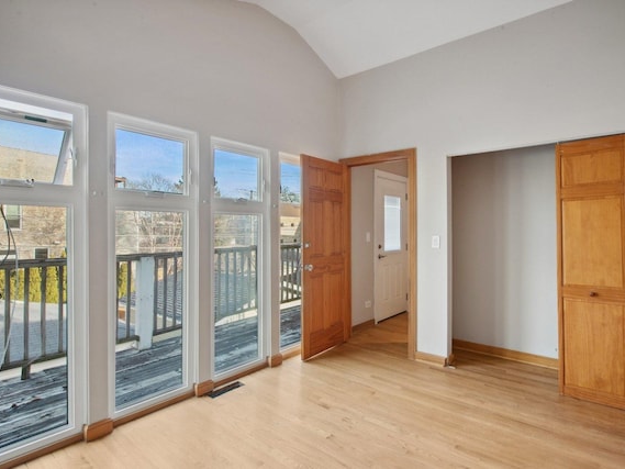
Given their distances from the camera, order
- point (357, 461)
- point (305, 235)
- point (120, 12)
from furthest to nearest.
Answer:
point (305, 235) > point (120, 12) > point (357, 461)

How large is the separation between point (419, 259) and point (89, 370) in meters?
2.90

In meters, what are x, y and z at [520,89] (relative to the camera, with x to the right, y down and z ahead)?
(1.82, -1.27, 2.91)

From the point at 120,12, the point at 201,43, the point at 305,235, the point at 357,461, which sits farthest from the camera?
the point at 305,235

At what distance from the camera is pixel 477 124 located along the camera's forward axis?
3157mm

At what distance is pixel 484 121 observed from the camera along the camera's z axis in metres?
3.11

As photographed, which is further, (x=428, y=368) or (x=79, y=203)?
(x=428, y=368)

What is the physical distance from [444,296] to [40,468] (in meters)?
3.25

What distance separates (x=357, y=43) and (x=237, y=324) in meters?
3.17

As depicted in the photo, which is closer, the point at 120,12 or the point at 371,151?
the point at 120,12

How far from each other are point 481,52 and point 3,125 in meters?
3.69

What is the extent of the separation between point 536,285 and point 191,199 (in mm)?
3404

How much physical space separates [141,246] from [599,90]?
3.70m

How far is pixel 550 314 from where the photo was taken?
3299 millimetres

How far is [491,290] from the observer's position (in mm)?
3680

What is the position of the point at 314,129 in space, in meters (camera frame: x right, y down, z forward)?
(0.03, -1.19, 3.87)

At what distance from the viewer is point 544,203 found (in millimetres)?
3323

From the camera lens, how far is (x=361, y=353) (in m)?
3.75

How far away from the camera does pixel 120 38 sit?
93.6 inches

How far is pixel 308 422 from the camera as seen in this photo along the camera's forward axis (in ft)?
7.91

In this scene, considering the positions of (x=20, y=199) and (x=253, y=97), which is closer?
(x=20, y=199)

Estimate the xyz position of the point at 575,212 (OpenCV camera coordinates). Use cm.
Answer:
(212, -18, 268)

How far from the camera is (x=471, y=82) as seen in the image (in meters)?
3.19
